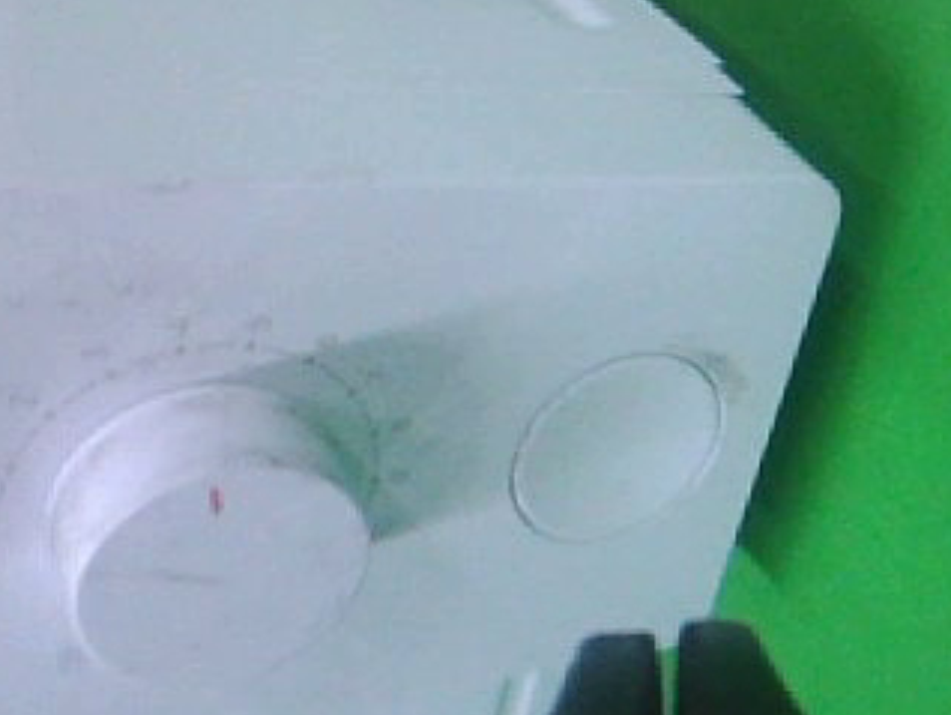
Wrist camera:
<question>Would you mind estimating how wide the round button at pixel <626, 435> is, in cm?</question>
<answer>3.5 centimeters</answer>
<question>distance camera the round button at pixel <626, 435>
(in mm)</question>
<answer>224 millimeters</answer>
